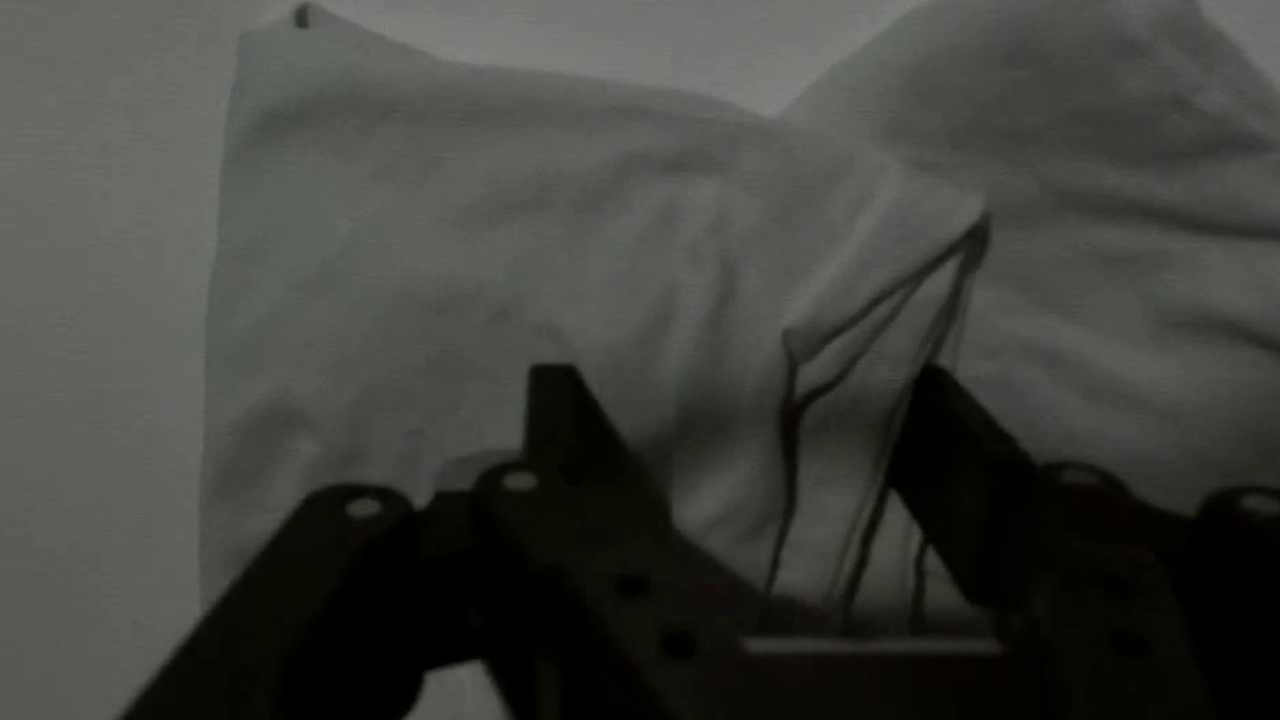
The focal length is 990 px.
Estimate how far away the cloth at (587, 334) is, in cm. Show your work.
Physical size ≈ 14.3 cm
Edges: (209, 297), (917, 368)
Apparent size = √((917 - 209)² + (368 - 297)²) = 712 px
Distance = focal length · physical size / apparent size = 990 · 14.3 / 712 = 19.9 cm
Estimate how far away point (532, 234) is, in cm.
18.1
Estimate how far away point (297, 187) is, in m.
0.200
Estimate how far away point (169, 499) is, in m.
0.271
